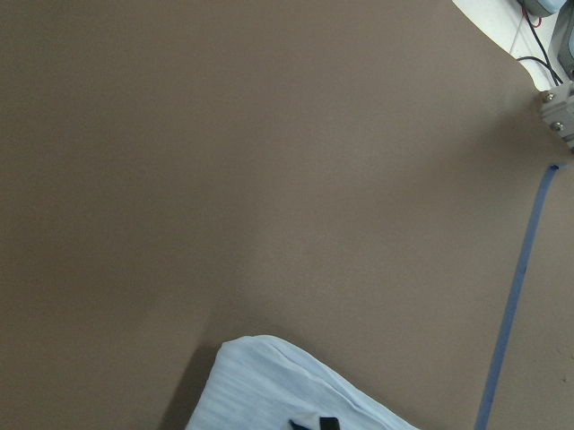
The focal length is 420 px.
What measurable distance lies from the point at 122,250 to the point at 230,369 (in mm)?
75

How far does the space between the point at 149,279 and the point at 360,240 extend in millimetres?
124

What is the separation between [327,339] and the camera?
230 millimetres

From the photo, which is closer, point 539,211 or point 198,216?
point 198,216

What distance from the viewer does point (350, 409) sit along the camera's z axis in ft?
0.729

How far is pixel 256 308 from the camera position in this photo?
214 millimetres

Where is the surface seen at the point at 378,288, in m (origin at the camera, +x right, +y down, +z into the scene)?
(0.055, 0.043, 0.252)

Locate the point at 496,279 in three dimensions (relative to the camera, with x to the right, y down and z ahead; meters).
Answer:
(0.150, 0.045, 0.299)

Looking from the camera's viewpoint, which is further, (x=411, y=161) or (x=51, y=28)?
(x=411, y=161)

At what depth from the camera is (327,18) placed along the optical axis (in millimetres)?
275

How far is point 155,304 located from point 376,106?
0.616ft

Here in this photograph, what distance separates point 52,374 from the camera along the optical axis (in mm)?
169

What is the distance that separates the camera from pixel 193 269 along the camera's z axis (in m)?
0.204

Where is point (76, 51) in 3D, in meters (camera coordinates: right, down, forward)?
(-0.101, -0.079, 0.199)

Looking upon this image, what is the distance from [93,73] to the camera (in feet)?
0.658

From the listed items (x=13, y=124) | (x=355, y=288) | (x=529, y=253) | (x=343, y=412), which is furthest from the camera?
(x=529, y=253)

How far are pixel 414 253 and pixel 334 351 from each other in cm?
8.6

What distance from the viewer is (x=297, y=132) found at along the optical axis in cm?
24.7

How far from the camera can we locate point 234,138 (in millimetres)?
228

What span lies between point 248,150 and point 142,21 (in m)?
0.086

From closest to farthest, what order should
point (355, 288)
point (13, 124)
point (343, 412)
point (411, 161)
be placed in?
point (13, 124) < point (343, 412) < point (355, 288) < point (411, 161)

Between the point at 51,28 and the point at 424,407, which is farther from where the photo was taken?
the point at 424,407

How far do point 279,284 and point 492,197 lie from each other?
0.191 metres
